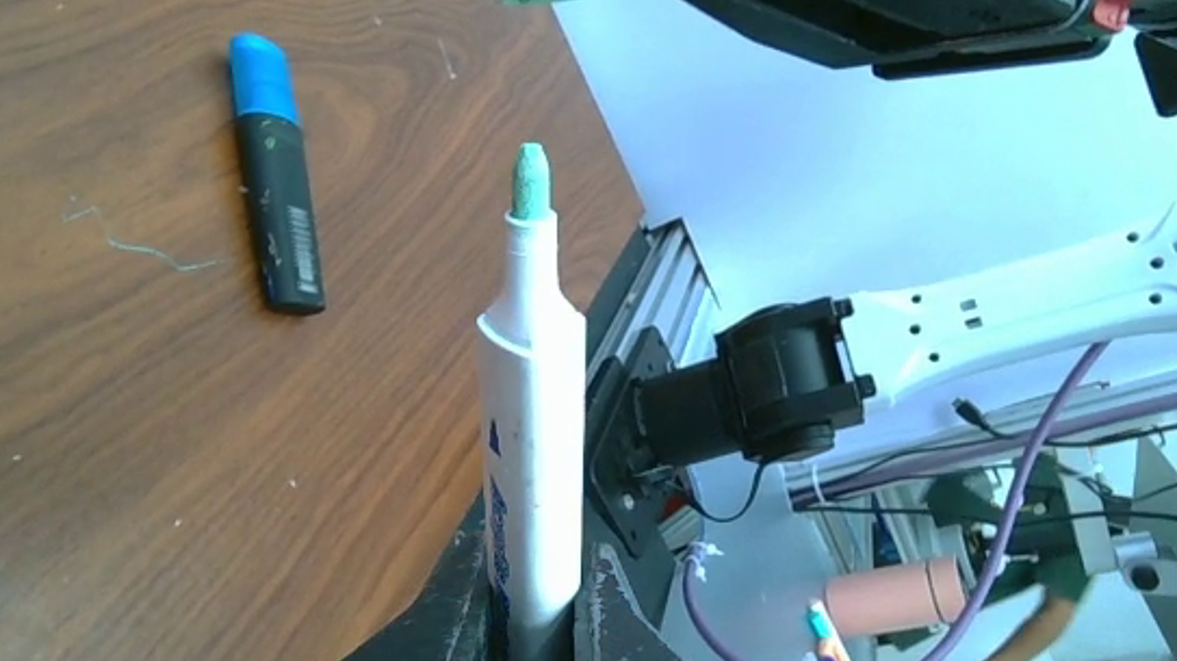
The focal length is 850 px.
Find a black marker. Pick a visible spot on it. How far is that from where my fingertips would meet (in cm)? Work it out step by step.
Where the fingertips would meet: pixel (539, 558), depth ≈ 14.8 cm
Black marker: pixel (265, 109), depth ≈ 31.0 cm
Ahead = object depth − fingertip depth = 31.0 − 14.8 = 16.2 cm
Right of the fingertips ≈ -11.0 cm
Down from the fingertips ≈ -13.9 cm
Straight-line distance = √(ahead² + right² + down²) = √(16.2² + (-11.0)² + (-13.9)²) = 24.0 cm
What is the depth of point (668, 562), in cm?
54.8
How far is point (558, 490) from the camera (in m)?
0.10
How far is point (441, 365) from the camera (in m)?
0.40
